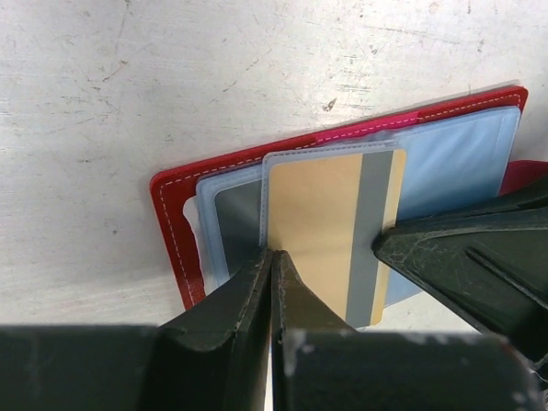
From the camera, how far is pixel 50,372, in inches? Pixel 50,372 sits 1.2 in from the camera.
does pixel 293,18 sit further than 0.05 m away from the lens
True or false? True
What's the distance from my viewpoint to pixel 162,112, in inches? The range from the camera to pixel 162,112 is 4.6 in.
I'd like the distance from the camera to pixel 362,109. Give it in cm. The range from the camera to pixel 362,109 is 14.4 cm.
